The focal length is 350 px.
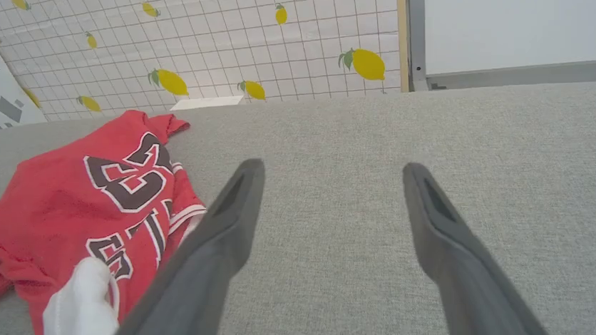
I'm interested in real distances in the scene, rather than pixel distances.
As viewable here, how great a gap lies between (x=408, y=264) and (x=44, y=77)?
4.380 ft

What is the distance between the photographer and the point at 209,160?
1.176 ft

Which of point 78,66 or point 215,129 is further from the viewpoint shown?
point 78,66

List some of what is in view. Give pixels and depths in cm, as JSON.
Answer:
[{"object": "garment", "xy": [71, 204], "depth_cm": 27.8}]

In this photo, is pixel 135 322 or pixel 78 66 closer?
pixel 135 322

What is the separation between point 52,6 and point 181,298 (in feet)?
4.004

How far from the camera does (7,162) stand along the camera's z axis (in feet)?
1.497

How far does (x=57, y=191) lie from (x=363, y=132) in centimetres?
26.3

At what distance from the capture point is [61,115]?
124.8 centimetres

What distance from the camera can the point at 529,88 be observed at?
37.3 centimetres

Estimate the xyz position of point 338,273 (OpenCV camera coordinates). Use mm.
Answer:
(26, 67, 227)

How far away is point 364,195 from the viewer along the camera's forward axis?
27.5 centimetres

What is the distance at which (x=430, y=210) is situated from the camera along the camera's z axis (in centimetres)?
8.6

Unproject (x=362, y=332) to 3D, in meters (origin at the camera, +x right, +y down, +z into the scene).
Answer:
(0.036, 0.090, 0.197)

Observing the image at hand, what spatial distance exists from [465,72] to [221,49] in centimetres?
71.7

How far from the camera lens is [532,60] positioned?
3.100 ft

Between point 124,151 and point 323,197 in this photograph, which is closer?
point 323,197

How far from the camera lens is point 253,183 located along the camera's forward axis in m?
0.098
